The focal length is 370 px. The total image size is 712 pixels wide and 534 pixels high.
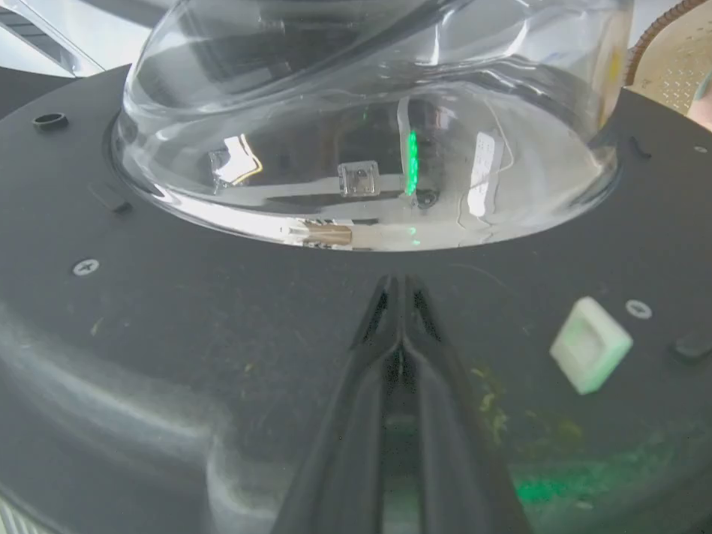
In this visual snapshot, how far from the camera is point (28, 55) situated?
37.9cm

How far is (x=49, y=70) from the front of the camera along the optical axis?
1.342 feet

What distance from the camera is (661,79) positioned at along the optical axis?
0.374m

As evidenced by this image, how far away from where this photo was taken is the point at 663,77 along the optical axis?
0.373m

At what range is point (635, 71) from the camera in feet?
1.216
